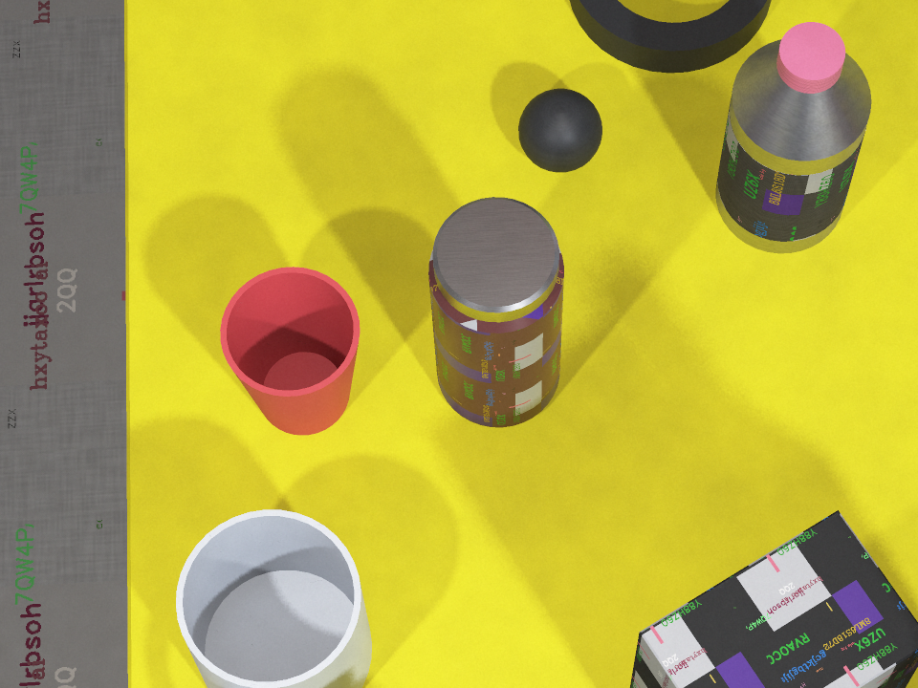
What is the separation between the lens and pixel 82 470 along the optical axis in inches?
73.76

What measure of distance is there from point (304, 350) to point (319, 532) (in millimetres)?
145

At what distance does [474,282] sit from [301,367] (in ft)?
0.561

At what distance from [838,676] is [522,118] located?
37.6 centimetres

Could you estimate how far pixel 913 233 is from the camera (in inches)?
49.99

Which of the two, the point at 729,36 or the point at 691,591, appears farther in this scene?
the point at 729,36

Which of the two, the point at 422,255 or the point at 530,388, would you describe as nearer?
the point at 530,388

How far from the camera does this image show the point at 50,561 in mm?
1848

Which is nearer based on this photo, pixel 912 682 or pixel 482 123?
pixel 912 682

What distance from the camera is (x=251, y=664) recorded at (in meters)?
1.190

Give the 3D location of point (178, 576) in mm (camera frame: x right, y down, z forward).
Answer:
(-136, 113, 1211)

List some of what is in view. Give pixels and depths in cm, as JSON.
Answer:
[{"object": "cup", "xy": [293, 347], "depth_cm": 124.3}, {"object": "ball", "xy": [560, 130], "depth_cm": 125.1}]

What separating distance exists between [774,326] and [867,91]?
0.451 feet

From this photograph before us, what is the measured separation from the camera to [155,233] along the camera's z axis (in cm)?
127.9

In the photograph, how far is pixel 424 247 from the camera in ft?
4.177

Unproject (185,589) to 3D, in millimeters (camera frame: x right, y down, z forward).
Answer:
(-122, 110, 1122)

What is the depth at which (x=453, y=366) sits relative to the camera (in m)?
1.175

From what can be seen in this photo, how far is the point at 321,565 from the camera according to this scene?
3.878 feet
